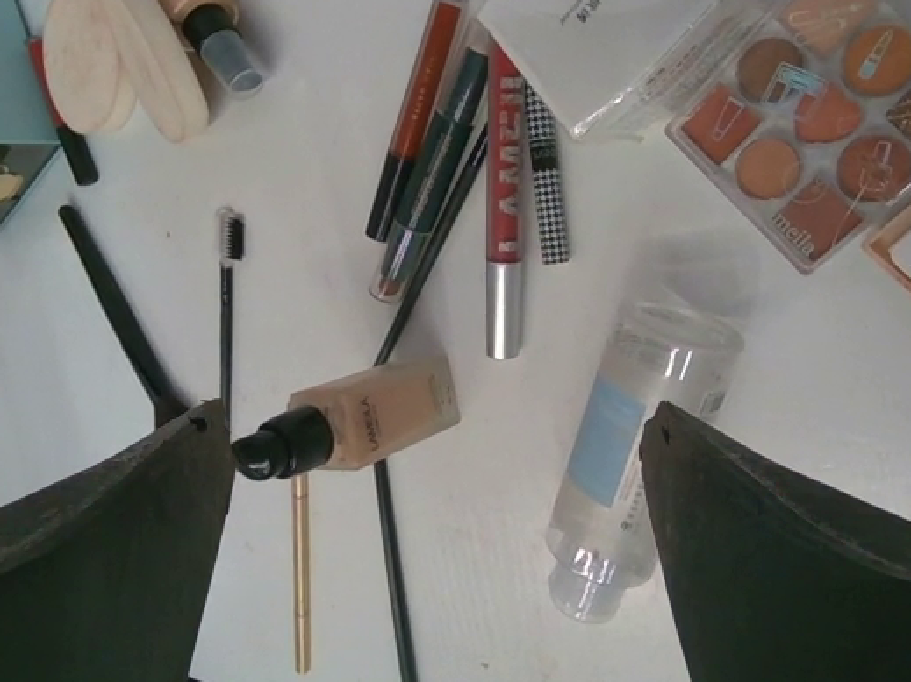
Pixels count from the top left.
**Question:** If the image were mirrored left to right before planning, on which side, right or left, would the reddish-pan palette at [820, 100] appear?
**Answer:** Left

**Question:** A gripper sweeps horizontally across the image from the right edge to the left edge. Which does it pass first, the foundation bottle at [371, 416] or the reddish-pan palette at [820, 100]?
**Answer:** The reddish-pan palette

